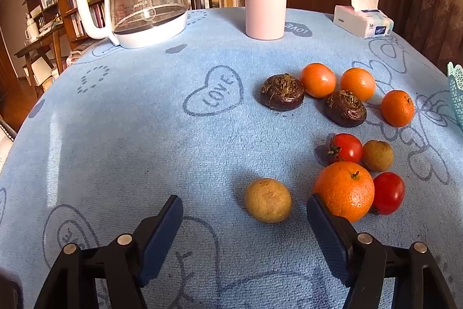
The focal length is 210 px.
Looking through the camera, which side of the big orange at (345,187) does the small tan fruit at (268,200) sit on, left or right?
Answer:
left
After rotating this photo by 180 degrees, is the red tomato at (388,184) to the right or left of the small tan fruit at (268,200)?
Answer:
left
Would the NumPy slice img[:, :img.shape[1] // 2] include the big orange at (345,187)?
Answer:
no
